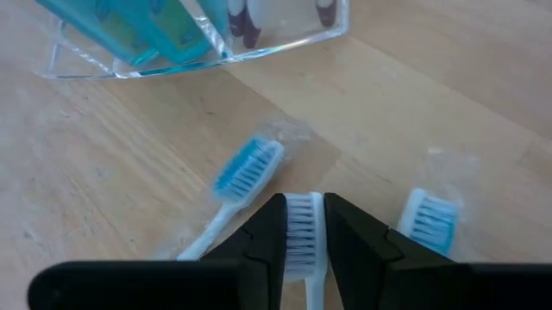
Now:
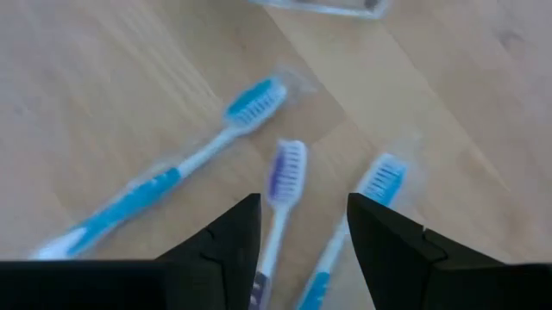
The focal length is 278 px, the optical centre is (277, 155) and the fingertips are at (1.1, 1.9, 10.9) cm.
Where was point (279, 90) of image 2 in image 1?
[271, 148]
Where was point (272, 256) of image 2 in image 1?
out of view
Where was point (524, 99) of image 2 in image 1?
out of view
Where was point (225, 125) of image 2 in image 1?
[218, 204]
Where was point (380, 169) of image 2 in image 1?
[418, 213]
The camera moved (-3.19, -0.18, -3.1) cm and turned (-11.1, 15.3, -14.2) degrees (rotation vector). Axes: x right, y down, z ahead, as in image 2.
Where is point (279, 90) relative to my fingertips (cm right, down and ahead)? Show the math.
Match in image 1: (271, 148)
Lens distortion: small
Without the rotation = (271, 148) rotated by (11.1, -15.3, 14.2) degrees = (203, 81)
Disparity in x = 203 - 279 = -76 px
Pixels from centre = 203 - 277 = -74 px
Depth = (focal length * move right - pixels from centre * move ahead) / disparity = (278 * (-3.19) - (-74) * (-3.1)) / (-76) = (-886.82 - 229.4) / (-76) = -1116.22 / (-76) = 14.7 cm
Right of the camera = (x - centre x) * depth / focal length = (279 - 277) * 14.7 / 278 = 0.1 cm
Down from the camera = (y - centre y) * depth / focal length = (90 - 155) * 14.7 / 278 = -3.4 cm
From the fingertips = (right, down, depth) - fingertips = (0.1, -3.4, 14.7) - (1.1, 1.9, 10.9) = (-1.0, -5.3, 3.8) cm
Would closing now pinch that exact spot? no
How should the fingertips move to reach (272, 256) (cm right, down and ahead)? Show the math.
Match in image 1: out of view, so can't triangulate
Depth ≈ 13.6 cm
Right of the camera = (x - centre x) * depth / focal length = (272 - 277) * 13.6 / 278 = -0.2 cm
Down from the camera = (y - centre y) * depth / focal length = (256 - 155) * 13.6 / 278 = 4.9 cm
From the fingertips = (right, down, depth) - fingertips = (-0.2, 4.9, 13.6) - (1.1, 1.9, 10.9) = (-1.3, 3.0, 2.7) cm
Would closing now pinch that exact spot? no
